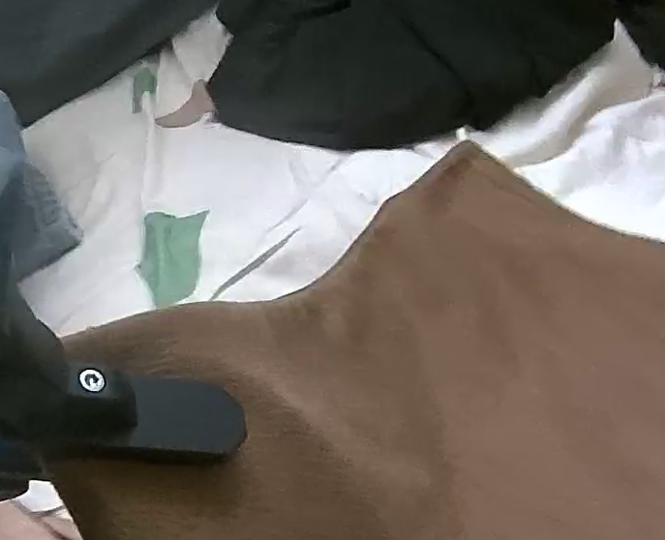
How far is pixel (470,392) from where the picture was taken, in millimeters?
approx. 314 mm

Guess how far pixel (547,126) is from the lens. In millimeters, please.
approx. 440 mm

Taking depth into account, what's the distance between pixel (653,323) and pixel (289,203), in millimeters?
approx. 212 mm

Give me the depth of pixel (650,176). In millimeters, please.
approx. 421 mm

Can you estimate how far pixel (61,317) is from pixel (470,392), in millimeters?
approx. 221 mm

